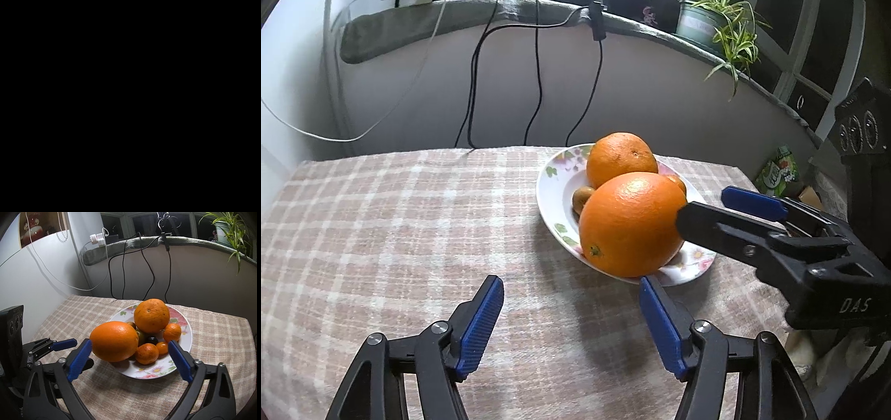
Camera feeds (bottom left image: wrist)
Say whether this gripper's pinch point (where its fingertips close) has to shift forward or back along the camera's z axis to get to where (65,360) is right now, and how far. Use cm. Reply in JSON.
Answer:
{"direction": "back", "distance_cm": 6.4}

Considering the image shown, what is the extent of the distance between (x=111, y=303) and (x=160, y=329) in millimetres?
207

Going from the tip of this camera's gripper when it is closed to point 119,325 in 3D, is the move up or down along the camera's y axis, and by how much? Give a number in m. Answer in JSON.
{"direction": "up", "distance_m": 0.020}

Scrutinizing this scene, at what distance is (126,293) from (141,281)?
4.42 inches

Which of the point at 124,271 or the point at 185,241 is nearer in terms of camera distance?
the point at 185,241

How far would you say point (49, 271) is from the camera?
13.29 inches

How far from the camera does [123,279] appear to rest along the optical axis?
0.445 m

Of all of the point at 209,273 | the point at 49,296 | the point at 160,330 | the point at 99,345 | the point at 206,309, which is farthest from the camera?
the point at 49,296

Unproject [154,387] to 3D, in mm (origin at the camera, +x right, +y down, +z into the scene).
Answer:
(42, 125, 126)

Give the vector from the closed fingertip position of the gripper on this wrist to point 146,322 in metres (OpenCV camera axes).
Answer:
(0.029, -0.021, 0.047)

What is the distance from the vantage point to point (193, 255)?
242 millimetres

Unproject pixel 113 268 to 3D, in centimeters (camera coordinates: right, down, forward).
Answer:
(-7.3, -21.1, 42.4)

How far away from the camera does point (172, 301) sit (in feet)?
1.319

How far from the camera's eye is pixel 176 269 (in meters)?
0.308

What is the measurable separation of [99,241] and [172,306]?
39.7 centimetres

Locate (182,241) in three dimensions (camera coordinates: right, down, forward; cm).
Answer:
(17.5, -23.6, 22.2)

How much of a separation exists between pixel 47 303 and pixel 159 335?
511 millimetres

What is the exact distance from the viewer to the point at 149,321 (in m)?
0.173

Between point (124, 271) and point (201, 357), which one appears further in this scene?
point (124, 271)

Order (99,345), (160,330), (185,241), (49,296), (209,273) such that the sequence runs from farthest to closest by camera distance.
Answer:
(49,296), (209,273), (185,241), (160,330), (99,345)

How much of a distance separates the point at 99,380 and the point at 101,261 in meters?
0.479

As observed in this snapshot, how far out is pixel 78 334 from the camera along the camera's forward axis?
10.01 inches

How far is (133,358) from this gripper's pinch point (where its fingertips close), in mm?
59

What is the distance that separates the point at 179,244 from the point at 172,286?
175mm

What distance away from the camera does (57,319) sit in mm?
335

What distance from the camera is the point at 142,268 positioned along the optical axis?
370 millimetres
